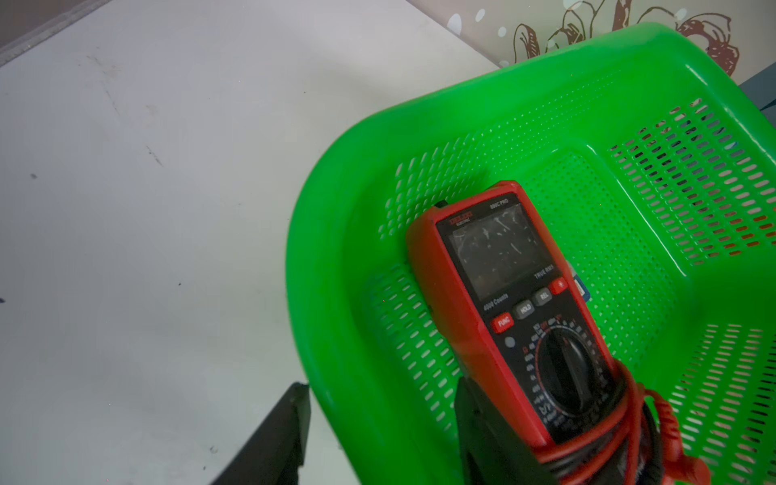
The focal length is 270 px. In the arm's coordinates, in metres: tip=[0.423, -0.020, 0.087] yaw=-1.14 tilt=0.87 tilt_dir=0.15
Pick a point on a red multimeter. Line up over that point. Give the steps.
Red multimeter: at (510, 314)
Where the gripper would land: (383, 390)
Offset right in the image: about 0.076 m
Offset up in the image: about 0.028 m
Image right, in the arm's axes = (cos(yaw), sin(yaw)) = (cos(-1.14), sin(-1.14)) = (0.418, -0.909)
Image up, in the arm's axes = (-sin(yaw), cos(yaw)) = (0.909, 0.418)
Move = offset right * image right + offset up * image up = 0.076 * (0.418, -0.909) + 0.028 * (0.909, 0.418) = (0.057, -0.057) m
Goal = tip + move = (0.423, -0.020) + (0.057, -0.057) = (0.480, -0.077) m
Length of the move = sqrt(0.057^2 + (-0.057)^2) = 0.081 m
Lined up already (within 0.02 m)? 0.081 >= 0.02, so no
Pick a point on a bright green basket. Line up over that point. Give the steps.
Bright green basket: at (634, 144)
Where the gripper would land: (383, 390)
Offset right in the image: about 0.268 m
Offset up in the image: about 0.184 m
Image right, in the arm's axes = (cos(yaw), sin(yaw)) = (cos(-1.14), sin(-1.14)) = (0.418, -0.909)
Image up, in the arm's axes = (-sin(yaw), cos(yaw)) = (0.909, 0.418)
Move = offset right * image right + offset up * image up = 0.268 * (0.418, -0.909) + 0.184 * (0.909, 0.418) = (0.279, -0.167) m
Goal = tip + move = (0.423, -0.020) + (0.279, -0.167) = (0.702, -0.187) m
Length of the move = sqrt(0.279^2 + (-0.167)^2) = 0.325 m
Lined up already (within 0.02 m)? 0.325 >= 0.02, so no
